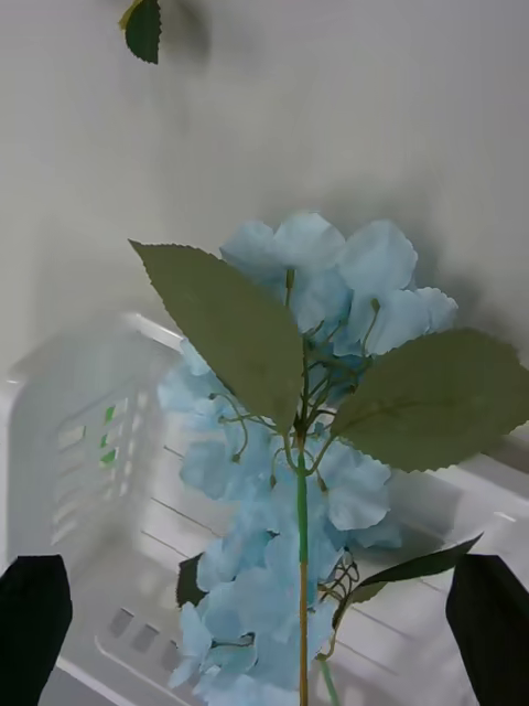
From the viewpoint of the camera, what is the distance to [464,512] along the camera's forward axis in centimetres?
28.8

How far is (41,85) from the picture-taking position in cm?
28.0

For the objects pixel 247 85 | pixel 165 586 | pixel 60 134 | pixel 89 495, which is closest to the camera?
pixel 247 85

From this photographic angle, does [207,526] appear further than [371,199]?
Yes

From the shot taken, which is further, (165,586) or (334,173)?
(165,586)

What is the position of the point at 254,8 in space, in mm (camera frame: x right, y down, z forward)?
(-4, -180, 223)

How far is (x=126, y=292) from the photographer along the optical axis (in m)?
0.318

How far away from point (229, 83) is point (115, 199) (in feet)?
0.353

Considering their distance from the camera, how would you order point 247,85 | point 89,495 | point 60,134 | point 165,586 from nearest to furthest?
1. point 247,85
2. point 60,134
3. point 89,495
4. point 165,586

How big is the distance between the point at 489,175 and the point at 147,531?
384 mm

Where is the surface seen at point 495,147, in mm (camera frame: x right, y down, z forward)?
(115, -101, 210)

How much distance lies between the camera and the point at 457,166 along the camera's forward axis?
0.716ft

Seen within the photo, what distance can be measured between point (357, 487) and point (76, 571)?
268 mm

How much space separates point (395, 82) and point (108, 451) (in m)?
0.312

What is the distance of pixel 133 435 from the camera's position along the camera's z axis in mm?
356

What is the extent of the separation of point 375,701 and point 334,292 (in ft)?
1.181

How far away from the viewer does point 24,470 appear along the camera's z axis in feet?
0.861

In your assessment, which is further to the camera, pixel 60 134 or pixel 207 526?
pixel 207 526

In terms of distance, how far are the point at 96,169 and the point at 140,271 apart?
7.3 cm

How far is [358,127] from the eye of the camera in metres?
0.227

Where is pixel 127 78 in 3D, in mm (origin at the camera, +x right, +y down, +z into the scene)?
(-82, -166, 259)

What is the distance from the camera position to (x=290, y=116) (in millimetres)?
236

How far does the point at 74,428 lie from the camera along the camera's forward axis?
0.289 m
